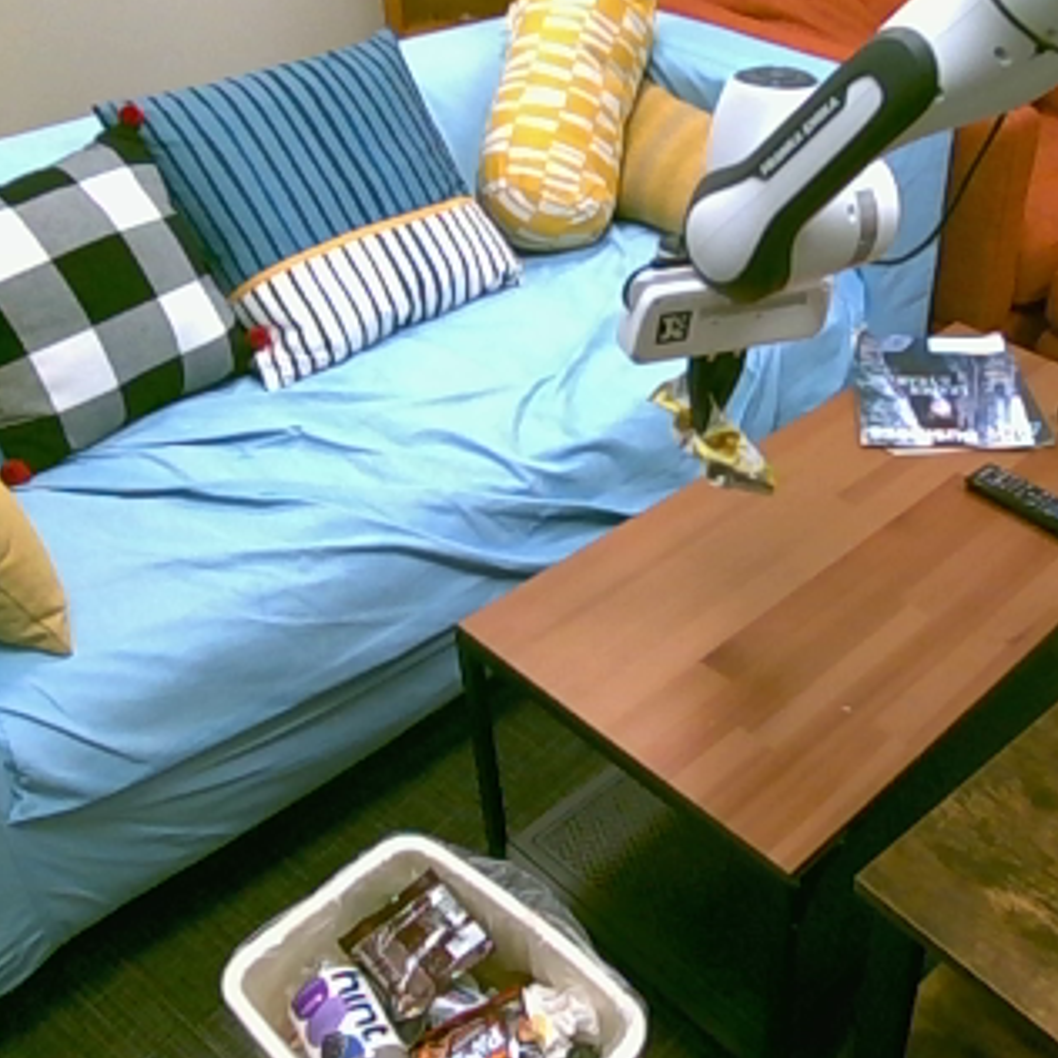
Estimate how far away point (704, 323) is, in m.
1.140
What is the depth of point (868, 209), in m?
0.993
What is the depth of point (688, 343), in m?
1.145
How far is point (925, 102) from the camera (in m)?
0.835
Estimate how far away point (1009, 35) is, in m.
0.810
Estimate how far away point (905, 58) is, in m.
0.829
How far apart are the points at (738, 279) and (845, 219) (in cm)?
9.5
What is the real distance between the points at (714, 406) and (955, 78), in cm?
45.9
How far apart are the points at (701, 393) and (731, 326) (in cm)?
7.7
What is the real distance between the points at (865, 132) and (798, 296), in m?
0.327
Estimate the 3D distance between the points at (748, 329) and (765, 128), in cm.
20.5
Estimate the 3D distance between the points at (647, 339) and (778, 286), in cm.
19.4
